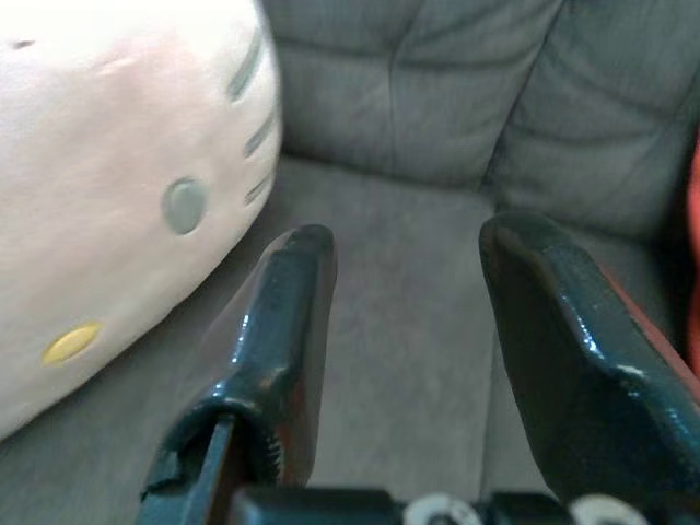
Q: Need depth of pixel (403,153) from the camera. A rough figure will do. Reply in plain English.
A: In camera coordinates, pixel (403,153) has a depth of 0.49 metres.
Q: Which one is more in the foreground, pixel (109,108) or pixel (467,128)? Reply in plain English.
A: In this photo, of pixel (109,108) and pixel (467,128), the one closer to the camera is pixel (109,108).
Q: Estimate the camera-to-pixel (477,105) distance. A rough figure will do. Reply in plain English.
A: Pixel (477,105) sits 0.47 metres from the camera.
